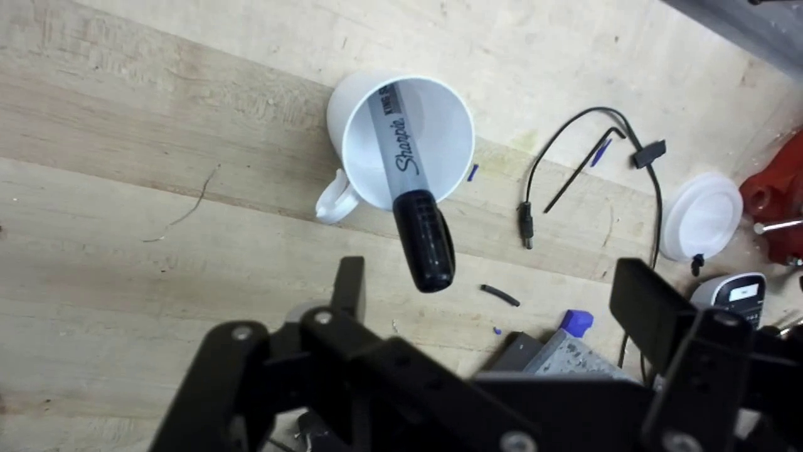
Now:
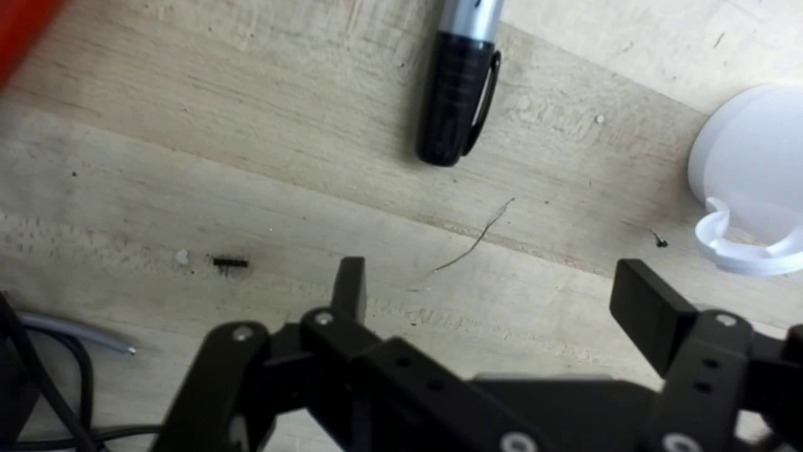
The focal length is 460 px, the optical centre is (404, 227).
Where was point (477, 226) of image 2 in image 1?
[196, 188]
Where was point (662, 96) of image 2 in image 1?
[315, 83]
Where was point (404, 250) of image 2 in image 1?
[138, 209]
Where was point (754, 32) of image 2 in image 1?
[368, 37]
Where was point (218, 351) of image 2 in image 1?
on the gripper
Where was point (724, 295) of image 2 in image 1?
hidden
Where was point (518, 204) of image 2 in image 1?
[225, 168]
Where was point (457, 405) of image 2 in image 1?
on the gripper
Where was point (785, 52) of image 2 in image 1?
[397, 50]
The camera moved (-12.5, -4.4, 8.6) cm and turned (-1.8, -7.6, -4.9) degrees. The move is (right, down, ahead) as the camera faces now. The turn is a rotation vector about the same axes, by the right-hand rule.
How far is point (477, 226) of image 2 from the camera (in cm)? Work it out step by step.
Same point in image 1: (196, 188)
Lens distortion: small
With the camera's turn undone = (196, 188) rotated by (1.8, 7.6, 4.9) degrees = (269, 161)
Disparity in x = 269 − 477 = -208 px
Pixels from centre = 269 − 404 = -135 px
Depth = (focal length × move right − pixels from centre × move ahead) / disparity = (460 × (-12.5) − (-135) × 8.6) / (-208) = (-5750 − (-1161)) / (-208) = -4589 / (-208) = 22.1 cm
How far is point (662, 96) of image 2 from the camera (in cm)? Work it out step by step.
Same point in image 1: (315, 83)
Lens distortion: small
With the camera's turn undone = (315, 83) rotated by (1.8, 7.6, 4.9) degrees = (390, 65)
Disparity in x = 390 − 662 = -272 px
Pixels from centre = 390 − 404 = -14 px
Depth = (focal length × move right − pixels from centre × move ahead) / disparity = (460 × (-12.5) − (-14) × 8.6) / (-272) = (-5750 − (-120.4)) / (-272) = -5629.6 / (-272) = 20.7 cm
